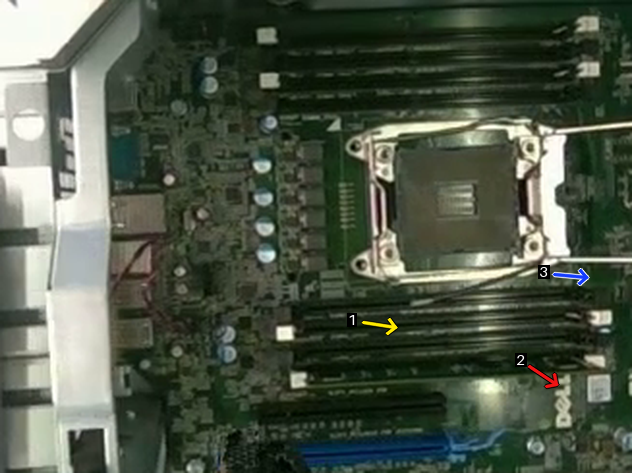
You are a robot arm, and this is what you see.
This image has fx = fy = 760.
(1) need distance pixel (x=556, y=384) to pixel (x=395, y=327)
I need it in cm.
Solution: roughly 8.6 centimetres
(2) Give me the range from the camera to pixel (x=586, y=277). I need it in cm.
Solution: roughly 38.3 centimetres
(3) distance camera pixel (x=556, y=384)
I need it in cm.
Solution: roughly 38.4 centimetres
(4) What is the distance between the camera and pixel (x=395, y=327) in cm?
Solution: roughly 36.7 centimetres
